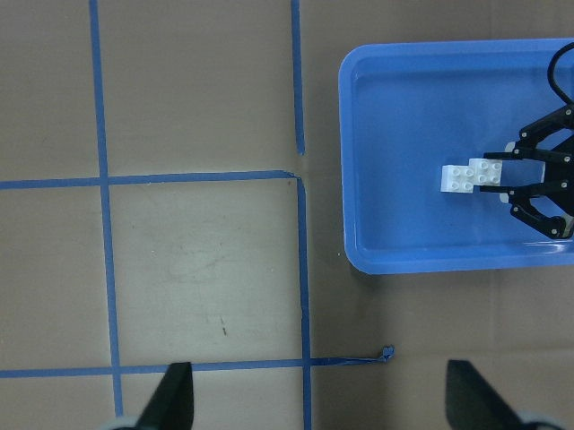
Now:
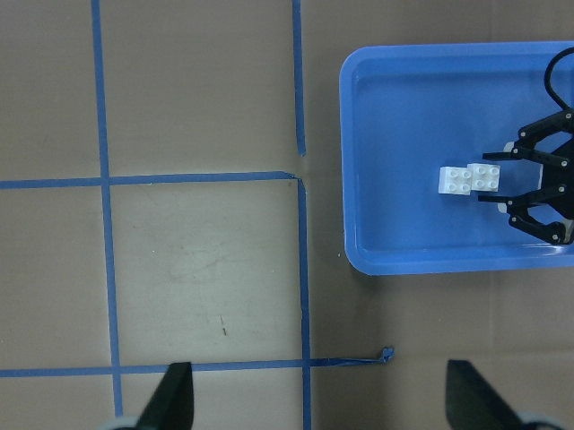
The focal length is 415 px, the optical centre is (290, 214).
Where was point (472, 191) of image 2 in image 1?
[474, 187]
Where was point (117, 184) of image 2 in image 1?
[115, 184]
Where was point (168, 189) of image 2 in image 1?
[167, 189]
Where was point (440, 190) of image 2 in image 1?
[443, 188]
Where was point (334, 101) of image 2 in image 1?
[334, 100]
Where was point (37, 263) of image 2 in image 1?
[36, 264]
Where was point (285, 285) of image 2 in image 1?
[285, 284]
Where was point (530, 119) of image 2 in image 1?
[531, 117]
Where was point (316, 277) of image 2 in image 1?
[316, 276]
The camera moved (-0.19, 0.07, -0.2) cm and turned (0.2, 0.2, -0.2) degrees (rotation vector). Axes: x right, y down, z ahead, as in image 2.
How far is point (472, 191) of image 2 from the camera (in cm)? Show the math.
Same point in image 1: (474, 187)
Lens distortion: small
Without the rotation = (474, 187) rotated by (-0.2, -0.2, 0.2) degrees = (472, 189)
Parallax in y = 189 - 191 = -2 px, too small to triangulate
Depth ≈ 51.9 cm
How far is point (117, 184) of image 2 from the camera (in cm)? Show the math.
Same point in image 1: (115, 184)
Lens distortion: small
Without the rotation = (115, 184) rotated by (-0.2, -0.2, 0.2) degrees = (113, 185)
Parallax in x = 113 - 117 = -4 px, too small to triangulate
Depth ≈ 51.1 cm
